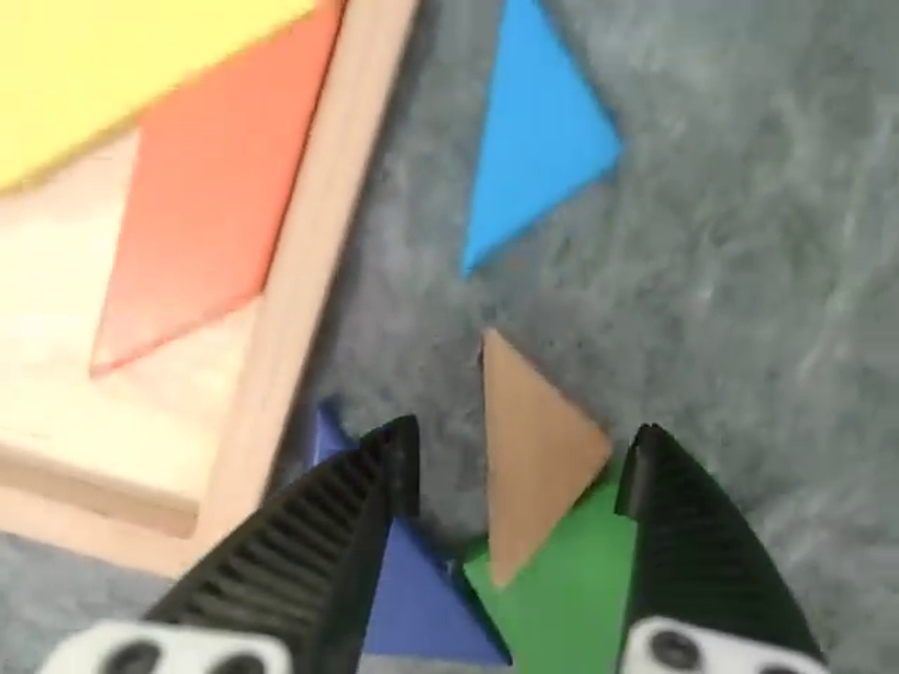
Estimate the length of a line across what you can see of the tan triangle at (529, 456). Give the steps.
Physical size ≈ 2.4 cm
Edge pixels: (486, 458), (610, 454)
Apparent size = √((610 − 486)² + (458 − 454)²) = 124 px
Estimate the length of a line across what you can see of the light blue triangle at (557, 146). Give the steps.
Physical size ≈ 2.4 cm
Edge pixels: (481, 134), (617, 157)
Apparent size = √((617 − 481)² + (157 − 134)²) = 138 px
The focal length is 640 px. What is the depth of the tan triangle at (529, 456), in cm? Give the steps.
Depth = focal length × physical size / apparent size = 640 × 2.4 / 124 = 12.4 cm
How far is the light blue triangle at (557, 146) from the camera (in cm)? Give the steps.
Depth = focal length × physical size / apparent size = 640 × 2.4 / 138 = 11.1 cm
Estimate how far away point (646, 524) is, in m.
0.096
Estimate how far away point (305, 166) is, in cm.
10.7
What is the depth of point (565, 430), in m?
0.125
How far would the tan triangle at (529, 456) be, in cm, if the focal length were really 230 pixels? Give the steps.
Depth = focal length × physical size / apparent size = 230 × 2.4 / 124 = 4.5 cm
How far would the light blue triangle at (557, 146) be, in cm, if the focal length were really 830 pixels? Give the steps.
Depth = focal length × physical size / apparent size = 830 × 2.4 / 138 = 14.4 cm
